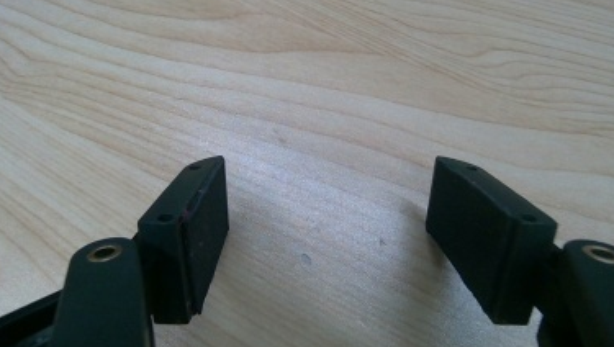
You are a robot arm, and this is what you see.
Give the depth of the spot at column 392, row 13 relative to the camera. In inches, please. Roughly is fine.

The camera is 6 in from the spot at column 392, row 13.

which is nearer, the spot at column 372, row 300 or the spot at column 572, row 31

Looks like the spot at column 372, row 300.

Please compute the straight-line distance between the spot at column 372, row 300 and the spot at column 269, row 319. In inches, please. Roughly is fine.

The distance is about 1 in.

